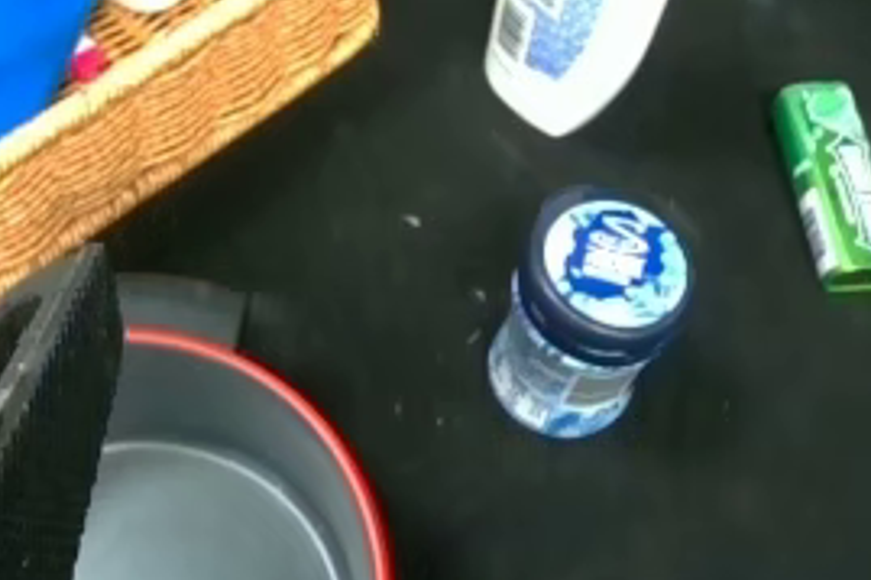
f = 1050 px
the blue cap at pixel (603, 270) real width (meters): 0.045
